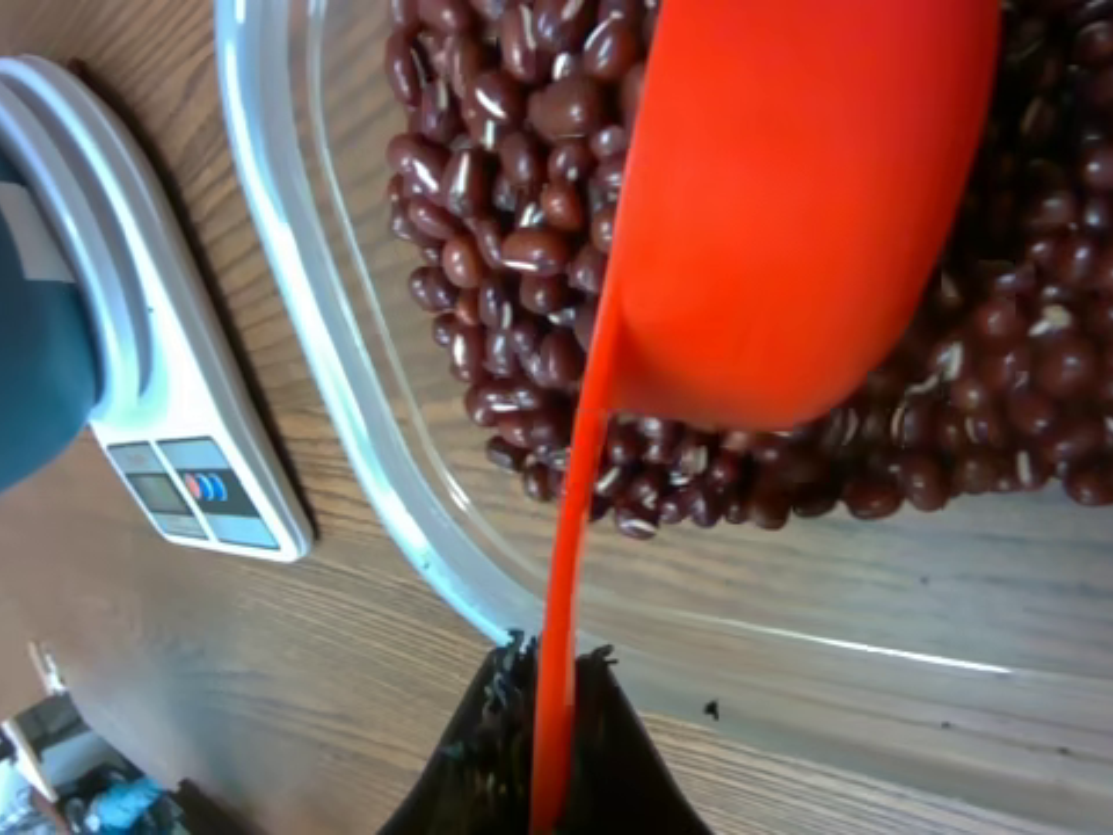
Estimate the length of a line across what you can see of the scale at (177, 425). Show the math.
Physical span ≈ 21.3 cm
Edge pixels: (8, 58), (243, 554)
Apparent span = √((243 - 8)² + (554 - 58)²) = 549 px
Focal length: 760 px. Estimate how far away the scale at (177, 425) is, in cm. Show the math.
Depth = focal length · physical span / apparent span = 760 · 21.3 / 549 = 29.5 cm
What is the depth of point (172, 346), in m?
0.281
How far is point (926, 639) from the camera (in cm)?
15.4
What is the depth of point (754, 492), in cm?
11.1
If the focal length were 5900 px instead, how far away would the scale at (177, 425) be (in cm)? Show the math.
Depth = focal length · physical span / apparent span = 5900 · 21.3 / 549 = 228.9 cm
